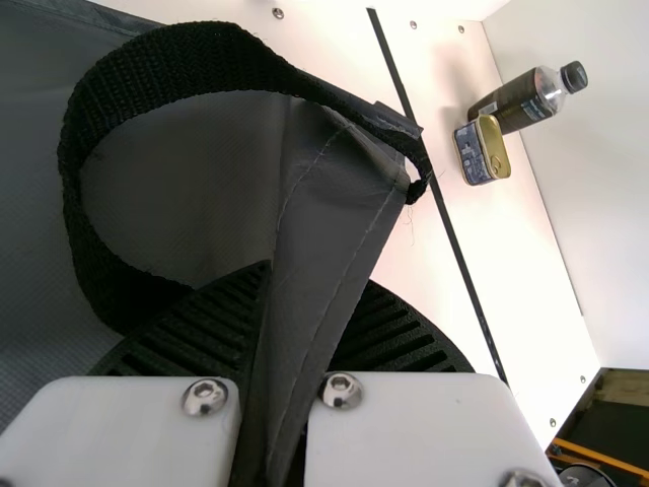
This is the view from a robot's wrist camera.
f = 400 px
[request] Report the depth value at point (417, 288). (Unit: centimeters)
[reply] 51.7
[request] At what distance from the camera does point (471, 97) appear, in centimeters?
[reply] 68.1
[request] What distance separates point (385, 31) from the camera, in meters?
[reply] 0.578
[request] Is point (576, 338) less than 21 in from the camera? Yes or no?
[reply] no
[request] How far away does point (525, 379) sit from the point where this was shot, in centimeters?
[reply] 61.8
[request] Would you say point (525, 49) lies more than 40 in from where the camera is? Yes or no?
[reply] no
